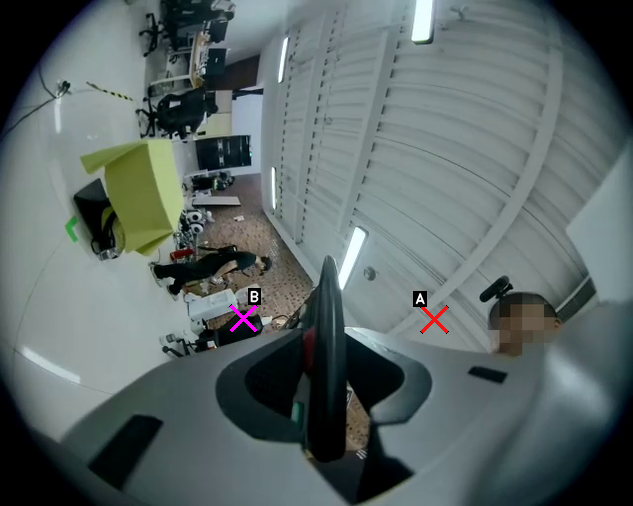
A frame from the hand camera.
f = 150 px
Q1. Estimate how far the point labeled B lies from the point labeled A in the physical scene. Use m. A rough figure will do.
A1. 2.5 m.

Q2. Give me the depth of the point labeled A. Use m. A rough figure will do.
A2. 1.6 m.

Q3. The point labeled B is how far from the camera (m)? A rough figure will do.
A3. 1.7 m.

